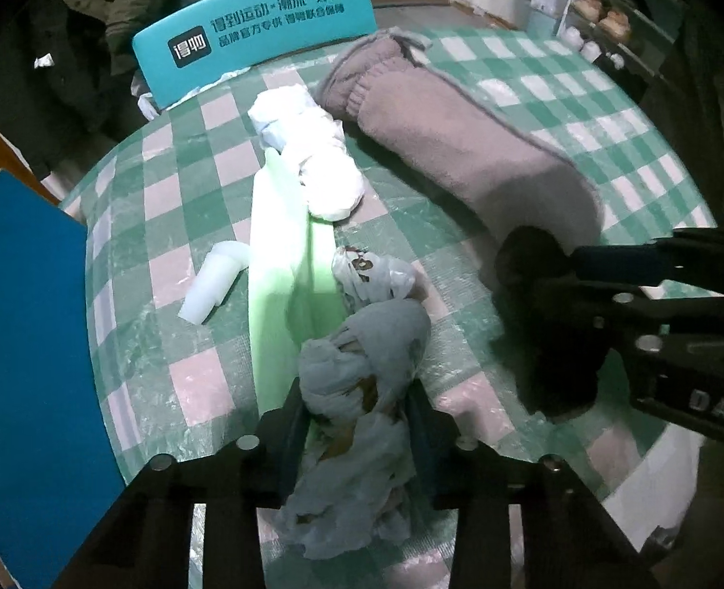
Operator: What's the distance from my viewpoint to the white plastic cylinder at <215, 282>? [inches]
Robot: About 6 in.
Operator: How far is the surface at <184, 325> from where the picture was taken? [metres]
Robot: I'd estimate 0.14 m.
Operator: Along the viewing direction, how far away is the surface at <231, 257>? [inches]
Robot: Depth: 6 in.
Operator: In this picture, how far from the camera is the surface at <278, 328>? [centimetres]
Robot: Depth: 14 cm.
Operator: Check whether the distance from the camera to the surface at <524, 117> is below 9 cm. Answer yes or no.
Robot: No
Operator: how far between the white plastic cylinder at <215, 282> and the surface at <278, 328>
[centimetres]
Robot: I'd say 4 cm.
